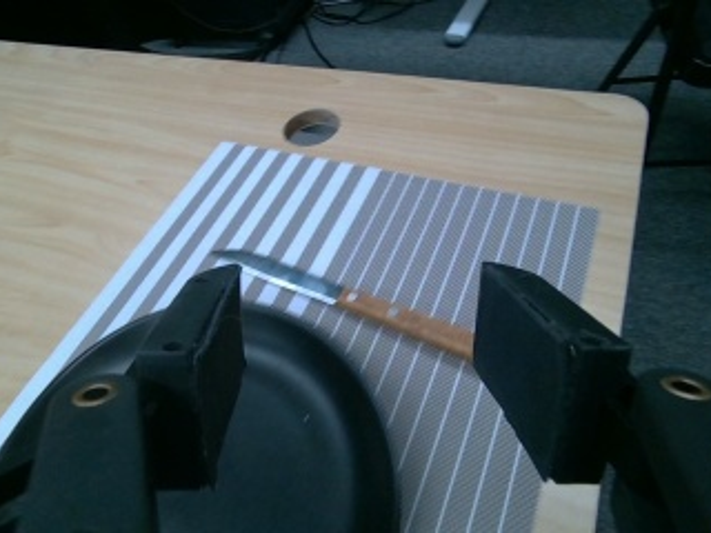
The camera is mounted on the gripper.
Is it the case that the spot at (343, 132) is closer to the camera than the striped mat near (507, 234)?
No.

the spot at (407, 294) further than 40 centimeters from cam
No.

